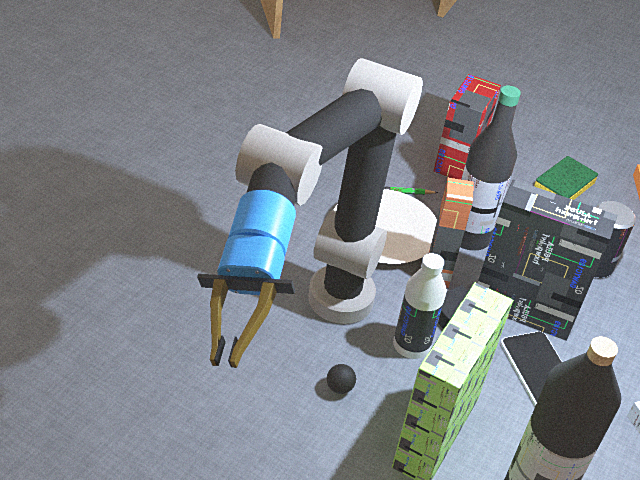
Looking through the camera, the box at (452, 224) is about 1.5 m away.
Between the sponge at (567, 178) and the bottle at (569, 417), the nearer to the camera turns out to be the bottle.
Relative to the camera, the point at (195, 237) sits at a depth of 1.6 m.
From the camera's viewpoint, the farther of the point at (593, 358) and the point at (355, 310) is the point at (355, 310).
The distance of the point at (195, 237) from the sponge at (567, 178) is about 0.7 m.
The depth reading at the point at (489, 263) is 1.5 m.
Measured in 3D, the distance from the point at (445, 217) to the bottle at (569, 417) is 0.4 m.
